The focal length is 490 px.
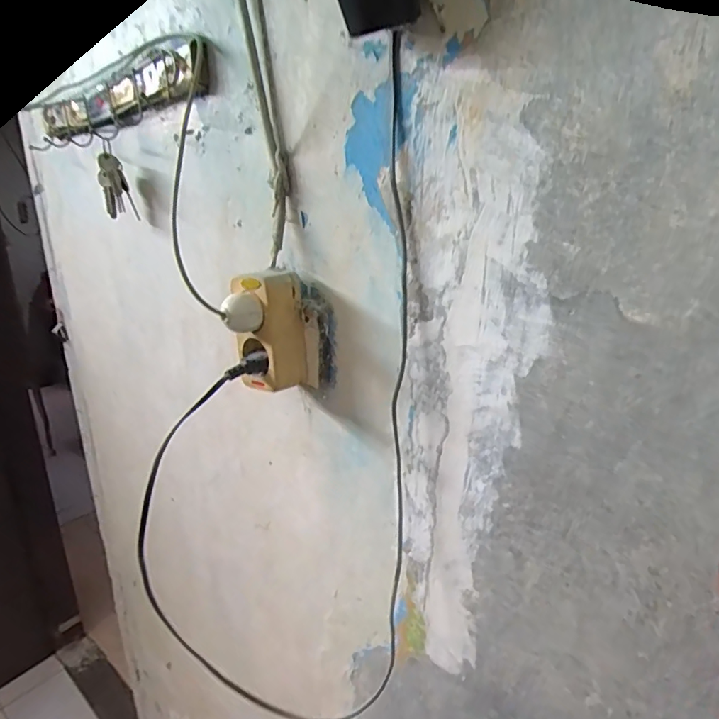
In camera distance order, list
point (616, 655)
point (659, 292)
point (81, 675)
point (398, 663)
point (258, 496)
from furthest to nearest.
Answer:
point (81, 675), point (258, 496), point (398, 663), point (616, 655), point (659, 292)

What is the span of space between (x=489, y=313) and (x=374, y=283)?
4.31 inches

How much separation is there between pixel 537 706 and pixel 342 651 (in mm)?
232

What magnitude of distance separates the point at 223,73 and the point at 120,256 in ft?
1.150

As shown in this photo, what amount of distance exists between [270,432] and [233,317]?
0.597 ft

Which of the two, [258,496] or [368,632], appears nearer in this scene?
[368,632]

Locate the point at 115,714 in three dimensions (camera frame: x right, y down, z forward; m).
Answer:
(-0.720, 1.049, 1.454)

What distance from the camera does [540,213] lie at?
12.72 inches

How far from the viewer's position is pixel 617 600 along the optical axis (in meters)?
0.352

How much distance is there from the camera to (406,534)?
460mm

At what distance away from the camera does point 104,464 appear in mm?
993

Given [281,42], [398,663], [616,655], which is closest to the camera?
[616,655]

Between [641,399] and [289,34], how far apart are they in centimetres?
41.1

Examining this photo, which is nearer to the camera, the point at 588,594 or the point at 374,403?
the point at 588,594

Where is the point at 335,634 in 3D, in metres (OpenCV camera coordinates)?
(-0.028, 0.320, 0.573)

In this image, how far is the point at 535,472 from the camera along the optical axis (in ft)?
1.204

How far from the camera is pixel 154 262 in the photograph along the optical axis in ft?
2.282

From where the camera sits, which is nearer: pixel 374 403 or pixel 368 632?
pixel 374 403

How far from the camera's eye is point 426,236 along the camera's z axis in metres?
0.382

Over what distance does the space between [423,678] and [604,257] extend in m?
0.441

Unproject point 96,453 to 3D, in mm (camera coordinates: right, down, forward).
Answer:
(-536, 192, 1003)

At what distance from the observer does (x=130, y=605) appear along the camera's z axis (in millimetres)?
1030

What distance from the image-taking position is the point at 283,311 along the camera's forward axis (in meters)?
0.445
